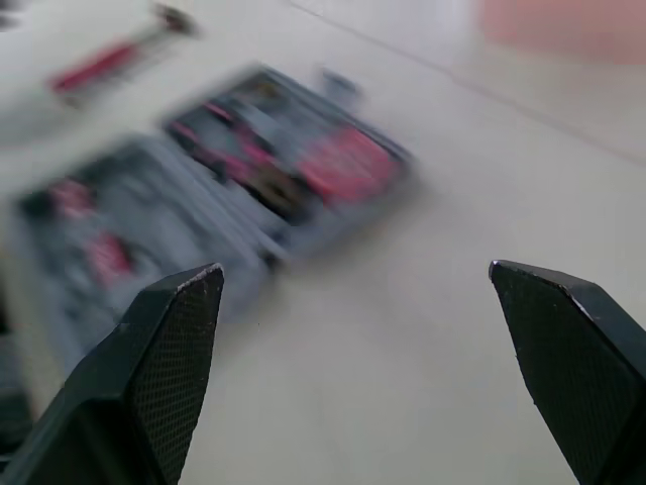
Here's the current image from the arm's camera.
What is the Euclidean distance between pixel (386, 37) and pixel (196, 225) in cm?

approximately 26.9 centimetres

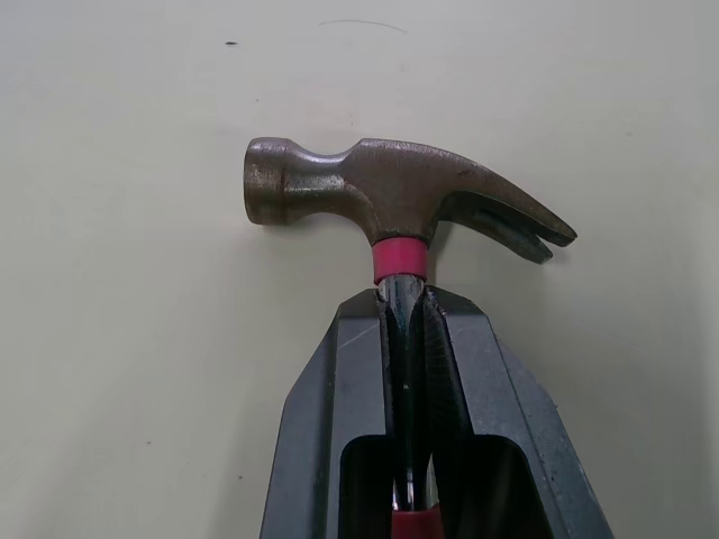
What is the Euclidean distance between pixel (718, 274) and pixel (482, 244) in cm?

approximately 5.7 centimetres

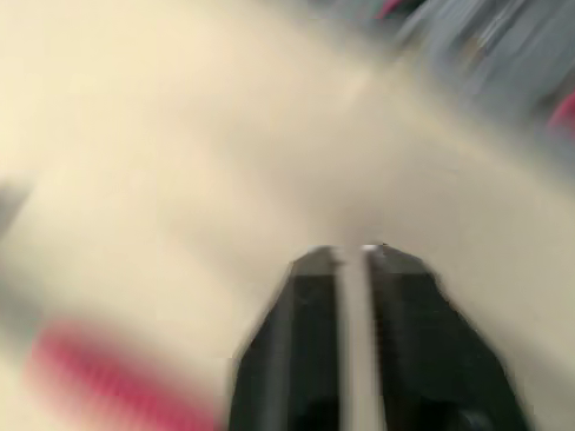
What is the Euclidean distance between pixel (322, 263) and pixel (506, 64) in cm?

approximately 16.9 centimetres

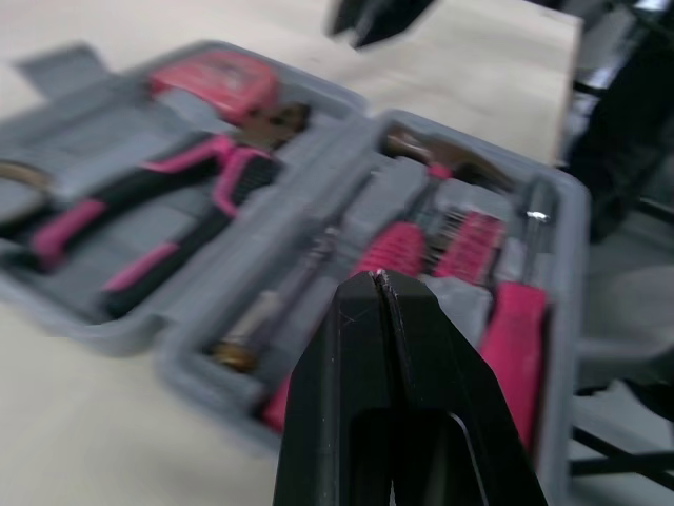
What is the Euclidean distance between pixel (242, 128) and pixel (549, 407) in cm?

approximately 17.7 centimetres

